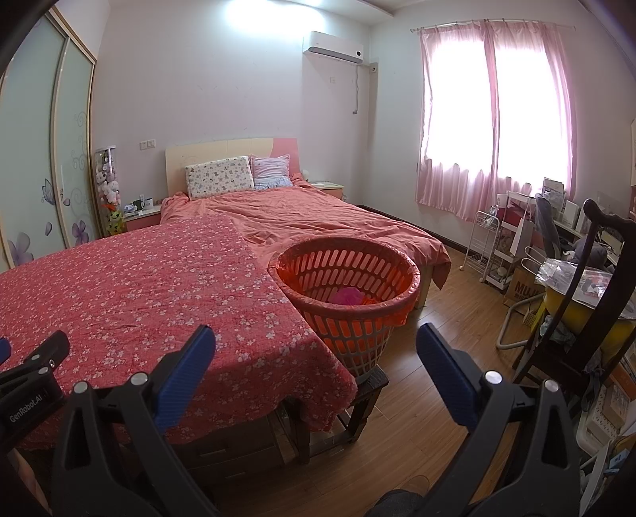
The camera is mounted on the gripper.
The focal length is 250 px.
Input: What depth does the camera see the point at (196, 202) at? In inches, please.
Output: roughly 76.6 inches
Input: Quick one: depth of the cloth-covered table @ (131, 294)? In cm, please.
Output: roughly 30.6 centimetres
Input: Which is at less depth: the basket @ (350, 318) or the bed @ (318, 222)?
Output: the basket
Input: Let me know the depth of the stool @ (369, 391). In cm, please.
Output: roughly 49.0 centimetres
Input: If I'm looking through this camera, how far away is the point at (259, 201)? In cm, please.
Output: roughly 196.5 centimetres
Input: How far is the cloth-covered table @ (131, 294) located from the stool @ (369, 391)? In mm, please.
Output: roughly 515 millimetres
